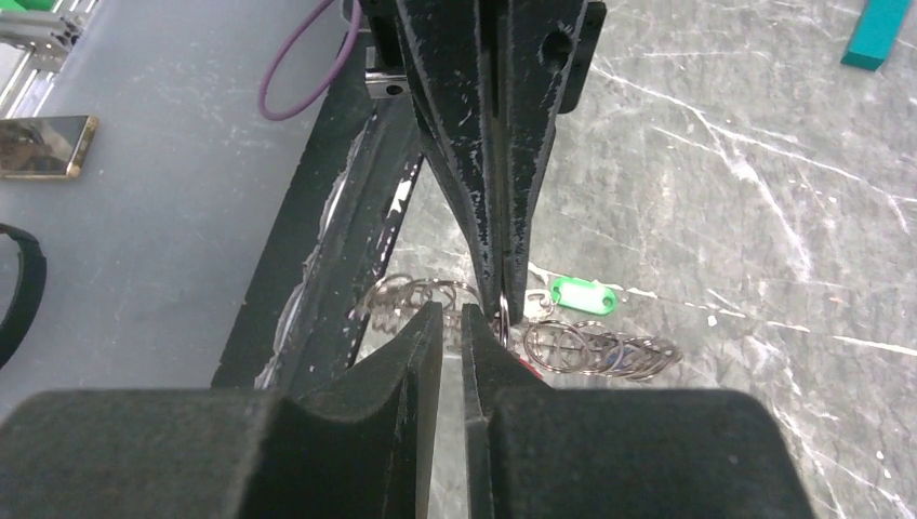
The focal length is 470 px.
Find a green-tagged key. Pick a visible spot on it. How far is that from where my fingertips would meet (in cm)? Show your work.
Where the fingertips would meet: at (448, 316), depth ≈ 14.9 cm
Green-tagged key: at (581, 294), depth ≈ 35.7 cm
Ahead = object depth - fingertip depth = 35.7 - 14.9 = 20.8 cm
Right of the fingertips ≈ 9.3 cm
Down from the fingertips ≈ 1.0 cm
Straight-line distance = √(ahead² + right² + down²) = √(20.8² + 9.3² + 1.0²) = 22.8 cm
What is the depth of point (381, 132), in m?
0.440
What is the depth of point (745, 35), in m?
0.395
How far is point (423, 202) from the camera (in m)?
0.412
